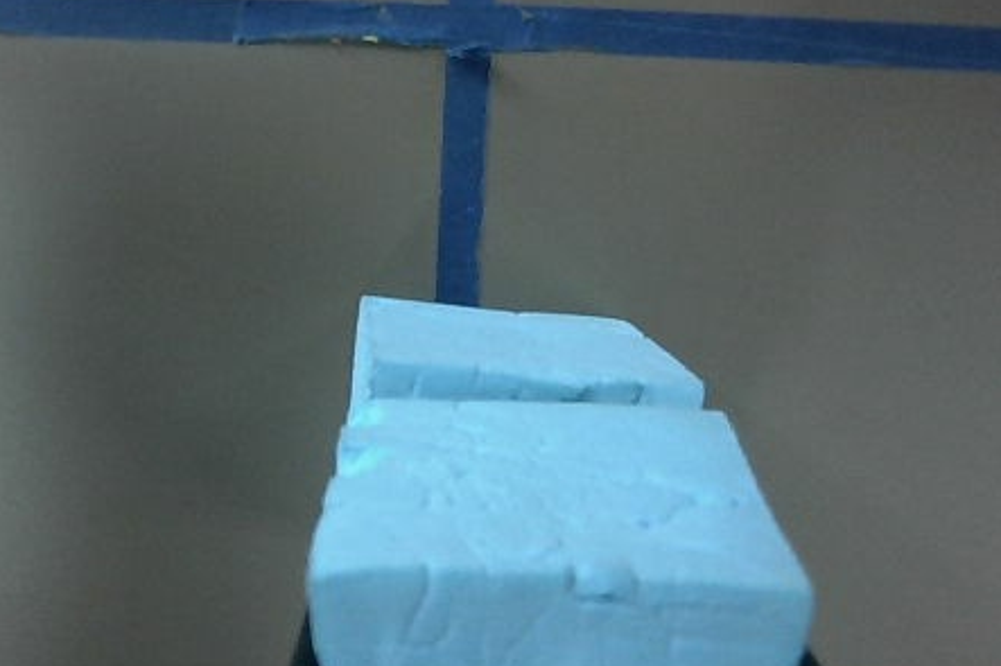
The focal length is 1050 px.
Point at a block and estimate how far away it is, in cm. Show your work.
Position in the image: (563, 590)
Opposite edges: (310, 601), (810, 601)
Size in pixels = 810 - 310 = 500 px
Actual size ≈ 5.8 cm
Distance = focal length * actual size / size in pixels = 1050 * 5.8 / 500 = 12.2 cm
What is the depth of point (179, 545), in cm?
23.6
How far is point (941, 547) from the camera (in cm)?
24.9
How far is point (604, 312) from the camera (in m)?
0.236
